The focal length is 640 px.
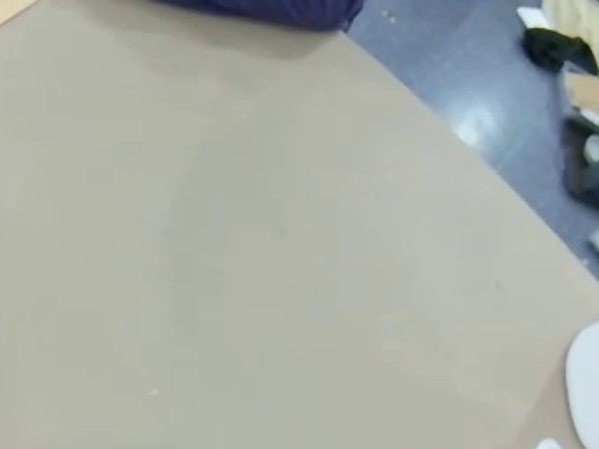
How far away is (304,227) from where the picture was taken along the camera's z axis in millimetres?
507

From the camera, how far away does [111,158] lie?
0.482 metres

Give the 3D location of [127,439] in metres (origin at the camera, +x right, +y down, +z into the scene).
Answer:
(-0.115, 0.145, 0.404)

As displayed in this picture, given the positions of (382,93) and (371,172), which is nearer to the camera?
(371,172)

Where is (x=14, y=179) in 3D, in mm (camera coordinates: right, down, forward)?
(-214, -38, 453)

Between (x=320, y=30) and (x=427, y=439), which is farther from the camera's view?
(x=320, y=30)

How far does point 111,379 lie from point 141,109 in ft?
0.726

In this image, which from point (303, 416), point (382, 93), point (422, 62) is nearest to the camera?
point (303, 416)

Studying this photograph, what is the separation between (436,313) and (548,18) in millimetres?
1882

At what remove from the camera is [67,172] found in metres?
0.467

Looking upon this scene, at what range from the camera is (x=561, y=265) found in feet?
1.881

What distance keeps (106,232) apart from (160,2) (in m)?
0.235

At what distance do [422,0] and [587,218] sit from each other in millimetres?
836

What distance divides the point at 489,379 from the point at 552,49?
1.759 m

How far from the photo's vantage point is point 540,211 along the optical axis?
5.743ft

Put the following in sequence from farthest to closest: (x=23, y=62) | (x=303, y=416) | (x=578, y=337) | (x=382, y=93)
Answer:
(x=382, y=93) > (x=578, y=337) > (x=23, y=62) > (x=303, y=416)

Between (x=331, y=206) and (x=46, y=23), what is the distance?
0.295 meters

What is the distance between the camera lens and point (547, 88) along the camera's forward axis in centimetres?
196.5

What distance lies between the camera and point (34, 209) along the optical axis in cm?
44.9

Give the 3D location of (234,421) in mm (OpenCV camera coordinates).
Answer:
(-44, 138, 431)

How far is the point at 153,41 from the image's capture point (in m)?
0.538

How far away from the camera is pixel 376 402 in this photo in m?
0.466

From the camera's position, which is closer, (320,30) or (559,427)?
(559,427)
